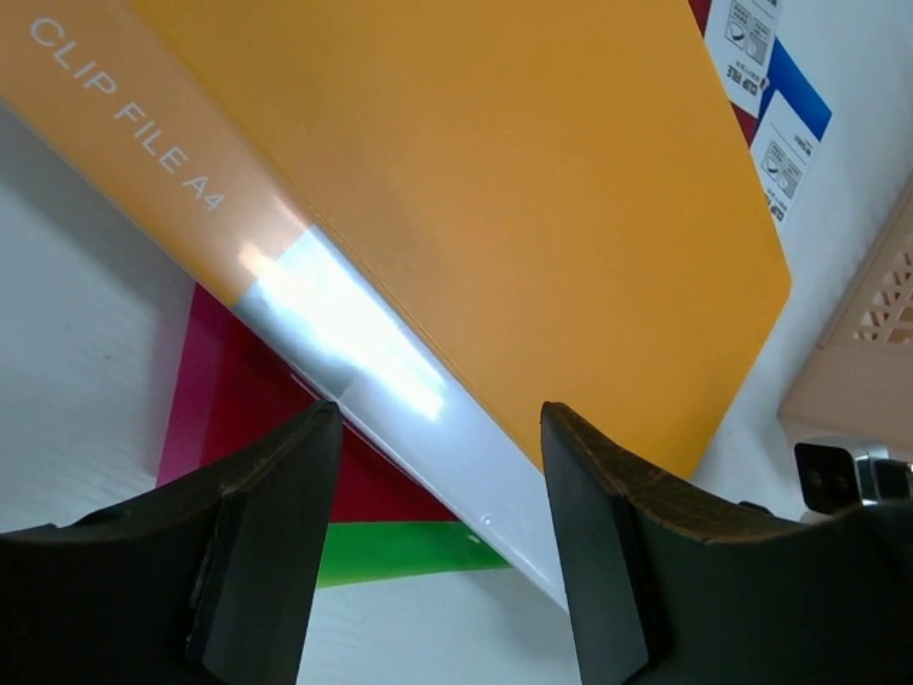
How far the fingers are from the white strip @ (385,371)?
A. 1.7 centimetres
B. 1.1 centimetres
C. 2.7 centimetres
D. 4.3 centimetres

D. 4.3 centimetres

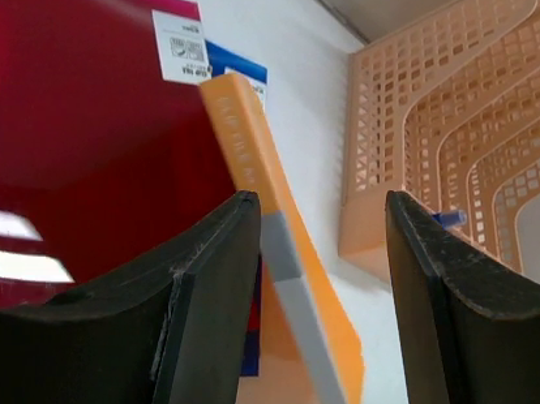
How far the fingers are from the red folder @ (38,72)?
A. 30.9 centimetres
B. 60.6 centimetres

A. 30.9 centimetres

